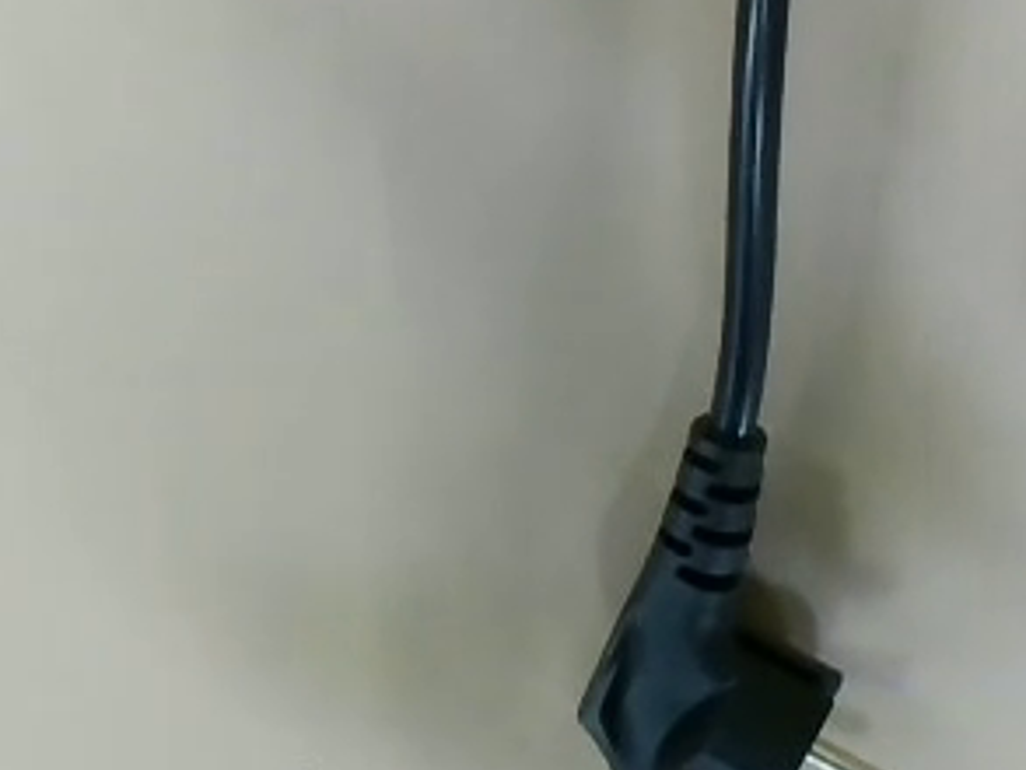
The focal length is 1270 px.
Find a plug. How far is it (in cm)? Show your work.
Location: (702, 708)
Endpoints: (583, 724), (789, 645)
Apparent size = √((789 - 583)² + (724 - 645)²) = 221 px
Physical size ≈ 3.3 cm
Depth = focal length · physical size / apparent size = 1270 · 3.3 / 221 = 19.0 cm
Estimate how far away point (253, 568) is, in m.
0.206
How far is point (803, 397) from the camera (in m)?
0.193
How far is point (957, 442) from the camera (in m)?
0.194
